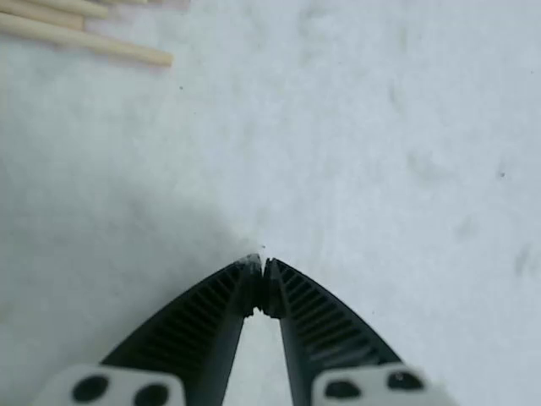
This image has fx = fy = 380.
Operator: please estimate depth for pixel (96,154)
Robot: 5.3 inches
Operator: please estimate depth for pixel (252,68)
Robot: 6.0 inches
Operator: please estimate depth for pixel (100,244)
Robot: 5.3 inches
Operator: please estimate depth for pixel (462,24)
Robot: 7.2 inches
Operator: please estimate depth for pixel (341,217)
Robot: 6.5 inches
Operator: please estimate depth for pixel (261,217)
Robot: 6.0 inches
